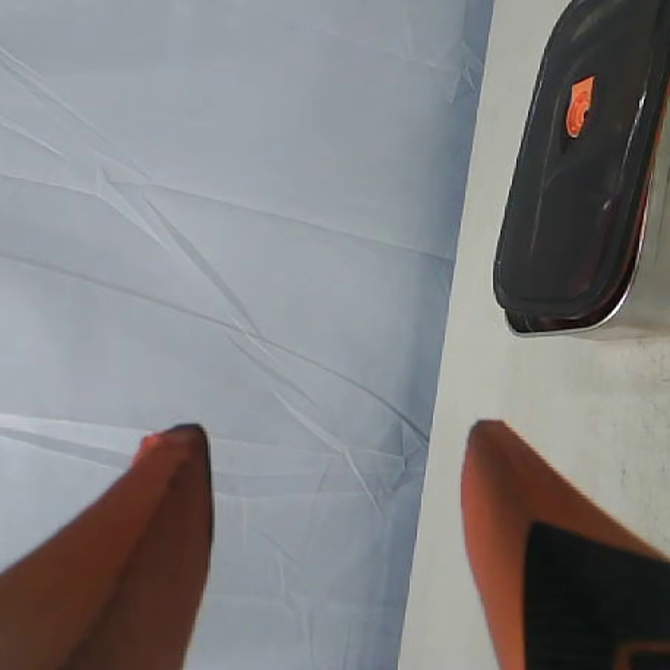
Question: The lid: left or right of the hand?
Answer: Looks like right.

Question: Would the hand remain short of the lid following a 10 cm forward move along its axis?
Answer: yes

